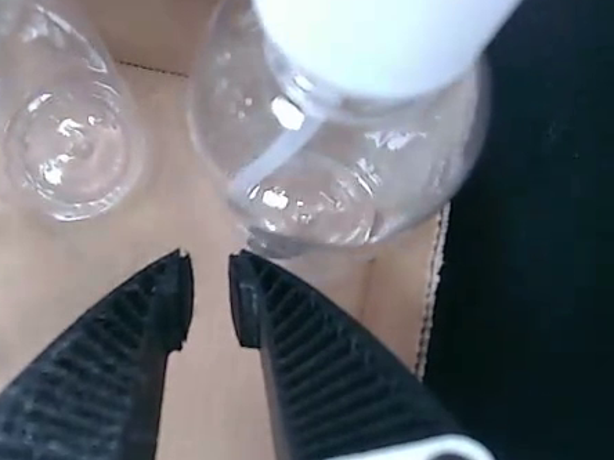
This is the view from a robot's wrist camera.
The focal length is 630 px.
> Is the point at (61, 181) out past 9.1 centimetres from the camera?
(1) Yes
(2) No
1
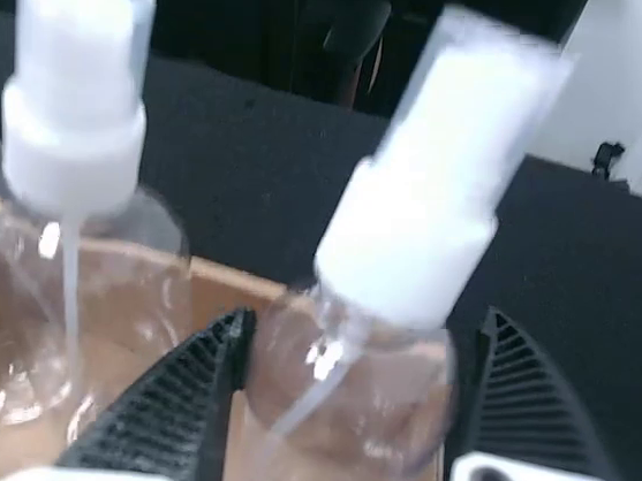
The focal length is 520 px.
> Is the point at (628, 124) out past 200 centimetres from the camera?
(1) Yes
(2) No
2
